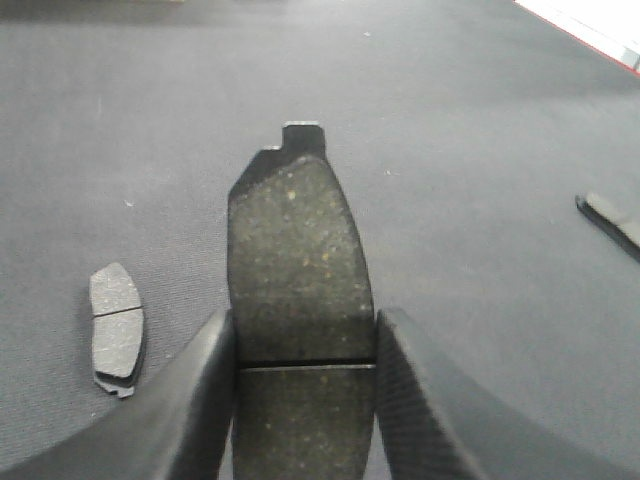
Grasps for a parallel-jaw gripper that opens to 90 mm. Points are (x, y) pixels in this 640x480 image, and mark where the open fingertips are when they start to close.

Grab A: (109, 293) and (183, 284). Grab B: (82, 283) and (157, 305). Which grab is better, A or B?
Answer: B

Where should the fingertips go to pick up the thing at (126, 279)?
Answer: [[77, 331], [159, 316]]

